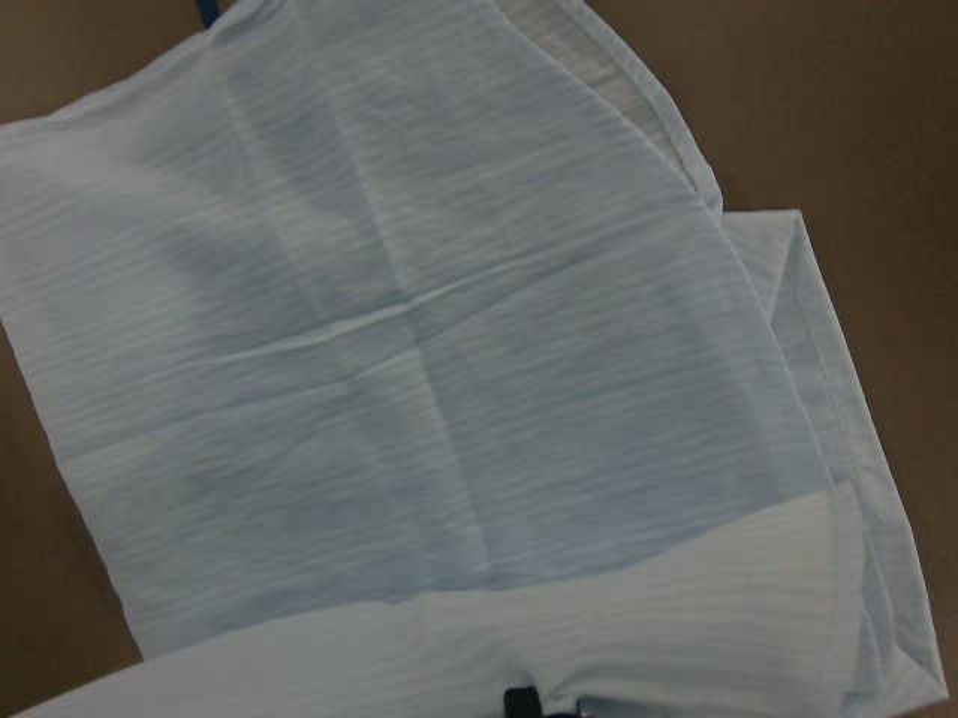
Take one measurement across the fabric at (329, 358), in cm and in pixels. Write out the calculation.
Actual size ≈ 39.8 cm
Edges: (18, 358), (847, 358)
Size in the image = 847 - 18 = 829 px
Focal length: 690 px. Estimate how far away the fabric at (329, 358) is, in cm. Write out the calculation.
Distance = focal length × actual size / size in the image = 690 × 39.8 / 829 = 33.1 cm
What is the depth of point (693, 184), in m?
0.279
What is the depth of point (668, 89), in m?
0.278
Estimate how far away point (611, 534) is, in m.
0.302
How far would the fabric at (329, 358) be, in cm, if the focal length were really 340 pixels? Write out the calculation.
Distance = focal length × actual size / size in the image = 340 × 39.8 / 829 = 16.3 cm
